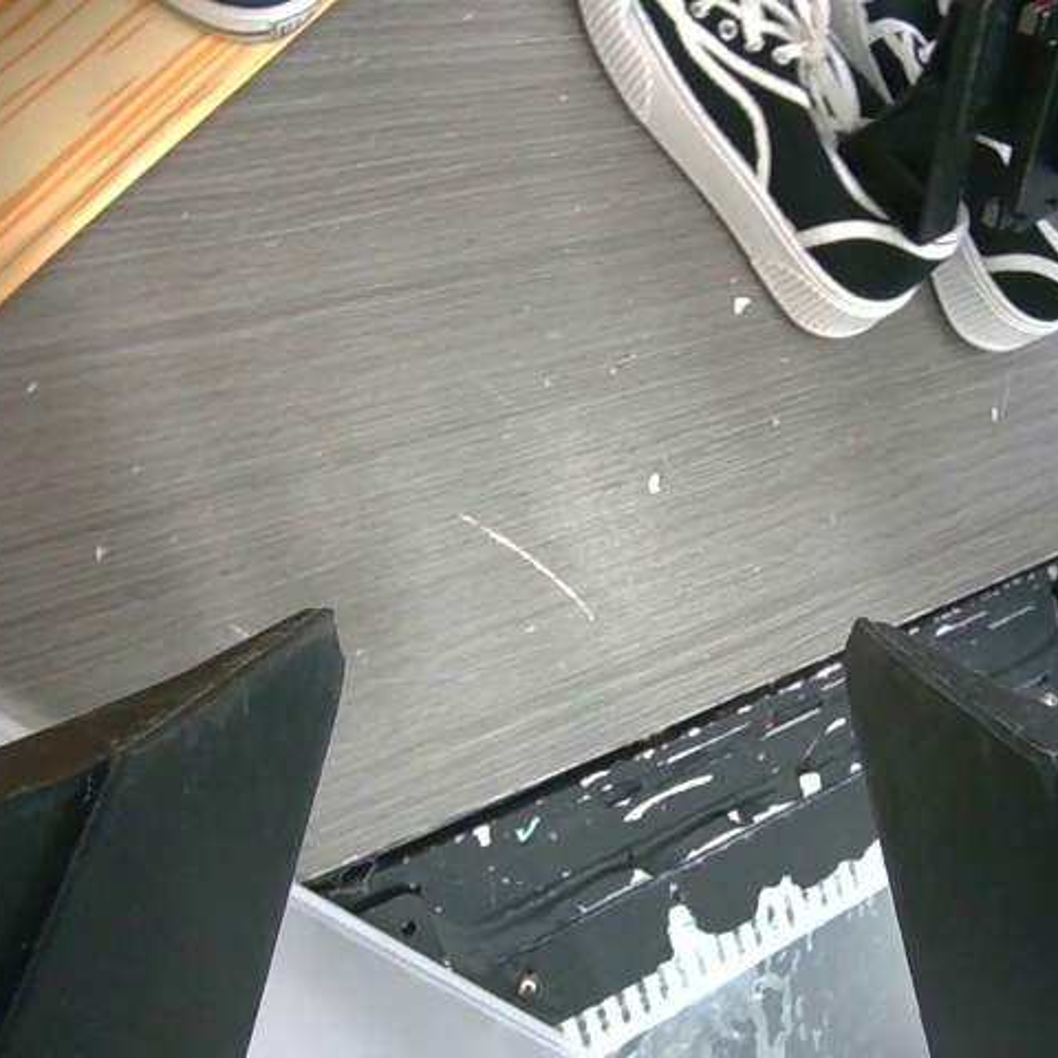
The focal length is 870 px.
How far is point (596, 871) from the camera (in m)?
0.404
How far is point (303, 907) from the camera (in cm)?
34.8
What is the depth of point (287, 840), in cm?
12.5
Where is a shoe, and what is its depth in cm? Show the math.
Location: (743, 87)
Endpoints: (693, 182), (863, 88)
Size in the image = √((863 - 693)² + (182 - 88)²) = 194 px
True size ≈ 9.2 cm
Distance = focal length · true size / size in the image = 870 · 9.2 / 194 = 41.3 cm
